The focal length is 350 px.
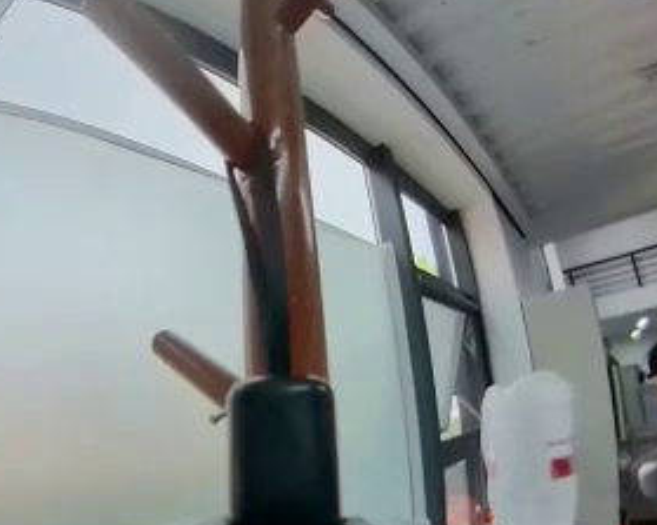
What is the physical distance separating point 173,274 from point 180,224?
0.475 ft

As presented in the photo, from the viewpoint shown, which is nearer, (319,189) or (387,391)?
(387,391)

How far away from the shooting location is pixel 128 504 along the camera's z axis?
536mm

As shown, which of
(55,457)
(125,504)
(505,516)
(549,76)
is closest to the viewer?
(55,457)

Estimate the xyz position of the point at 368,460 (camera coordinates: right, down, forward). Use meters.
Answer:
(0.159, 0.687, 1.126)

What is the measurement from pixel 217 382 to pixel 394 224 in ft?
5.287

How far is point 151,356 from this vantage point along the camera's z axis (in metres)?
0.706

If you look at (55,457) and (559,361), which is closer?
(55,457)

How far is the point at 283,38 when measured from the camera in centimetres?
19.1

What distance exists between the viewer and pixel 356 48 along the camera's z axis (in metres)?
1.373

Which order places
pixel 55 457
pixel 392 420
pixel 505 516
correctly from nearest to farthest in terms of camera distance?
pixel 55 457, pixel 505 516, pixel 392 420

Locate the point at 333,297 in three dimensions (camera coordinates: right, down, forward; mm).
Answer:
(18, 124, 1268)

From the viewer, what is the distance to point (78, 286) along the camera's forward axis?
63.8 cm

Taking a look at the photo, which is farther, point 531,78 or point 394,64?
point 531,78

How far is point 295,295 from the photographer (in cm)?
12.6

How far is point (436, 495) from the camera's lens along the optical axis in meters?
1.224

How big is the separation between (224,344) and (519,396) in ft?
2.640

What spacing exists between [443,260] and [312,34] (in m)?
1.605

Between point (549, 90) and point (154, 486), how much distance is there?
264.4 centimetres

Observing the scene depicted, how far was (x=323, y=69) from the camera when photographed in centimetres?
141.6

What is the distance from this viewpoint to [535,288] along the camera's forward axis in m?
3.060

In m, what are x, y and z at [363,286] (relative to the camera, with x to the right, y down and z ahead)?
(0.143, 0.093, 1.444)

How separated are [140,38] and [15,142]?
0.827 meters
